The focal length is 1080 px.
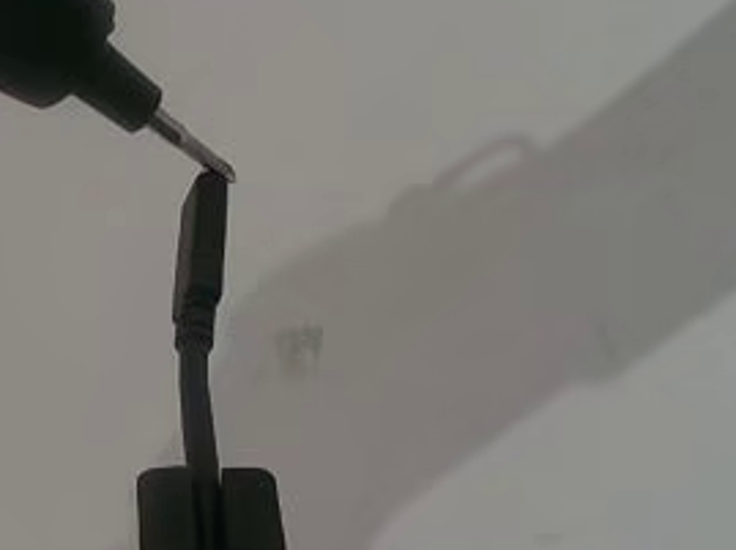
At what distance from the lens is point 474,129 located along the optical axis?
1.165 ft

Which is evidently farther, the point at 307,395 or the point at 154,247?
the point at 154,247

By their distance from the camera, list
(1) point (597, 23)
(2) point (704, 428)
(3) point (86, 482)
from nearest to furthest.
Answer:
(2) point (704, 428) → (1) point (597, 23) → (3) point (86, 482)

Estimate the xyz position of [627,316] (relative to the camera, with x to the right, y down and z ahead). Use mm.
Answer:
(67, 11, 301)

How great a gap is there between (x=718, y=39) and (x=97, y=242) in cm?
30.2

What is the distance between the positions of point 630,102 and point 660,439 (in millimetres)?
100

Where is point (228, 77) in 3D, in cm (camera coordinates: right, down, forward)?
(-5.7, -7.9, 43.9)

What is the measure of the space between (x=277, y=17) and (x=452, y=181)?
0.420ft

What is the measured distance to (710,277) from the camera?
294 millimetres

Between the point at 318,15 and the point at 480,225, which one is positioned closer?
the point at 480,225

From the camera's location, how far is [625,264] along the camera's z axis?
30.8 centimetres

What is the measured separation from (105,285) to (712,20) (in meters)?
0.284

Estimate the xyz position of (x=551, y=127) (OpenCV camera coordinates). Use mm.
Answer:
(53, -43, 339)

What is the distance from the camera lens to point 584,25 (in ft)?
1.141

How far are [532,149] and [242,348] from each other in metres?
0.117

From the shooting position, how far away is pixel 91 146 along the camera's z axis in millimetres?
555

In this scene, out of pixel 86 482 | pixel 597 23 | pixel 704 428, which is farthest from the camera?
pixel 86 482

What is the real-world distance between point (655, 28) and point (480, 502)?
0.144 metres

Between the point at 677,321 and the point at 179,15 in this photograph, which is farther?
the point at 179,15

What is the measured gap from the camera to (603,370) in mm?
299

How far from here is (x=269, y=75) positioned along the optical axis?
0.425 metres

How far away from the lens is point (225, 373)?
375mm

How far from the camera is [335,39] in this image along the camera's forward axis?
411mm
